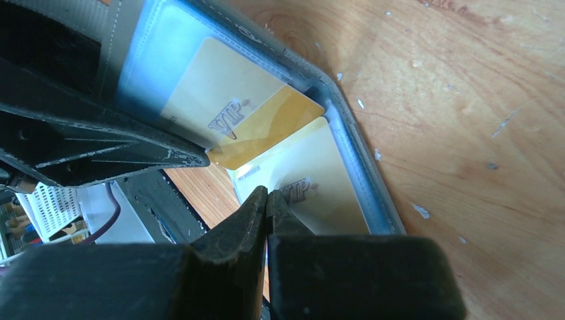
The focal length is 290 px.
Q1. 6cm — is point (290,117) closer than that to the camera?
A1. no

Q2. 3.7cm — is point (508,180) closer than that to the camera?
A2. no

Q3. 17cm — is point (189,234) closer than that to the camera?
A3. no

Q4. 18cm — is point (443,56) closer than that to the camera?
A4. yes

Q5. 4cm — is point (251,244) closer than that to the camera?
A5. no

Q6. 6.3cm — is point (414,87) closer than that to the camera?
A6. no

